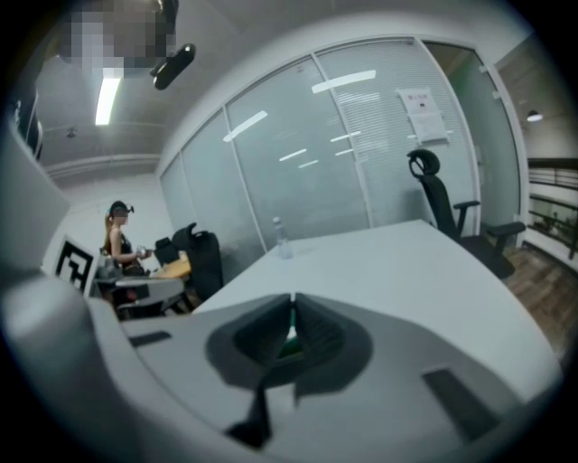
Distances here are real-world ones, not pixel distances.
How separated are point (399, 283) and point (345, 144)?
102.8cm

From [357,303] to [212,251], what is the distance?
755 mm

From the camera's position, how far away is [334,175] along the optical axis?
3.372 ft

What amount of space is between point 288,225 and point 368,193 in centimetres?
75.8

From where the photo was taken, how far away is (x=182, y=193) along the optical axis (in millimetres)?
1849

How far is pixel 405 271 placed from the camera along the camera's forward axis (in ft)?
1.112

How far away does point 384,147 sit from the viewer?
2.700ft

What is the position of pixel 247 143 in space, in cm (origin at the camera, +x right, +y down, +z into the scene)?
(-44.9, -86.7, 121.9)

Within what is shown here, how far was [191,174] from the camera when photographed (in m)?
1.652

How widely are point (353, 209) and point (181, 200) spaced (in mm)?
2546

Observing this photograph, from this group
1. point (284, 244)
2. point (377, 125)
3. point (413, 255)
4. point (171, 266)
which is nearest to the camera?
point (413, 255)

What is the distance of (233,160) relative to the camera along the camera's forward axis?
133.4 centimetres

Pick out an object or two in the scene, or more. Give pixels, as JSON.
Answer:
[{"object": "green pack", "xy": [290, 341]}, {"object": "person", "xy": [116, 239]}]

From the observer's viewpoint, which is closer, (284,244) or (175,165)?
(284,244)

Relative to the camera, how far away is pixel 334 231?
115.5cm

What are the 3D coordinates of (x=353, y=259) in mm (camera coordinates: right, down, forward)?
(254, 131, 520)

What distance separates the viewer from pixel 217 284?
73.1 centimetres

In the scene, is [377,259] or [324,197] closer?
[377,259]
